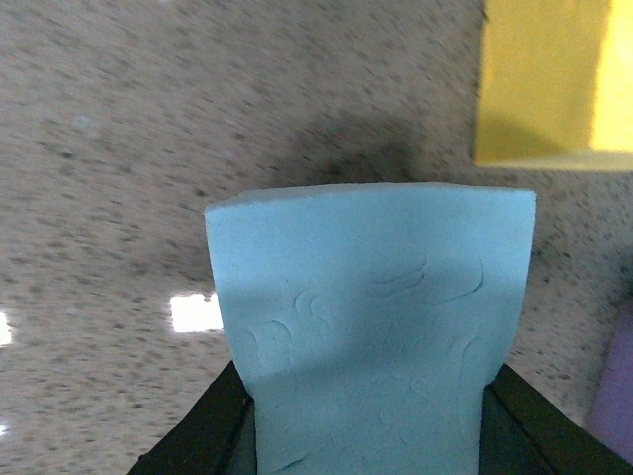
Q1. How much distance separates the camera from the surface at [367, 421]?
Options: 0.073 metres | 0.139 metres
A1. 0.073 metres

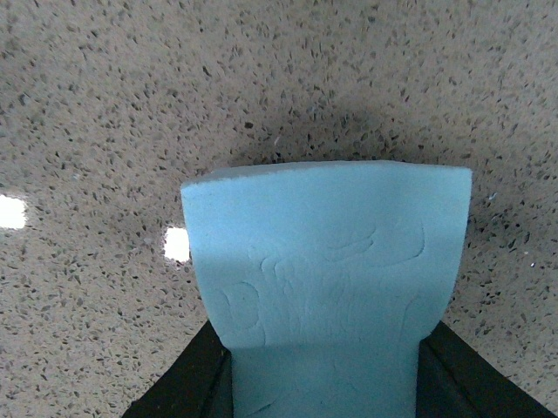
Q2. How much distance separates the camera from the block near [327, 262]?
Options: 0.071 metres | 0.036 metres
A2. 0.071 metres

